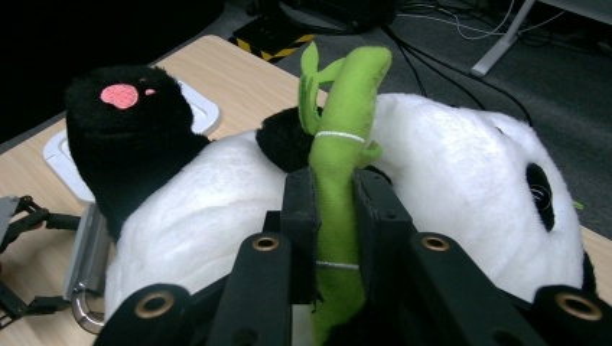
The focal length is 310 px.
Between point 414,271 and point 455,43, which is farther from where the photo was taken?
point 455,43

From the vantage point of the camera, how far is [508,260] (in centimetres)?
8.8

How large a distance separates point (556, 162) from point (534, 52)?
2.618ft

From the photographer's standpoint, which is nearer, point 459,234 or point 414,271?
point 414,271

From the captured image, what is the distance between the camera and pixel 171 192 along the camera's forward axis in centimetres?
9.5

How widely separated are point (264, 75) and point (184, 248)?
545 mm

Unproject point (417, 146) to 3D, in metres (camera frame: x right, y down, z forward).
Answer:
(0.034, -0.008, 0.095)

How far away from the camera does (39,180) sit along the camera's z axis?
0.445 meters

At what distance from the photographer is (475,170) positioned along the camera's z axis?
0.297 feet

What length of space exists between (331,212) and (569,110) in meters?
1.897

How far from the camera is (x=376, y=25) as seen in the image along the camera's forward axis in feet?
6.041

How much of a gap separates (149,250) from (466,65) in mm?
1900

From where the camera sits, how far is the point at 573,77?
1623 mm

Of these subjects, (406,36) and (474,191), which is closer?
(474,191)

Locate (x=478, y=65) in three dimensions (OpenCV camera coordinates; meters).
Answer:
(0.891, -0.552, 1.605)

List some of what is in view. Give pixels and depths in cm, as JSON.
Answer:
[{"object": "green stuffed bamboo stalk", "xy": [338, 188], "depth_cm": 9.3}]

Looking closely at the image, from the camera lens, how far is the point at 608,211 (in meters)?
1.171

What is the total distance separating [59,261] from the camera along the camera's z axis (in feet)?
1.249
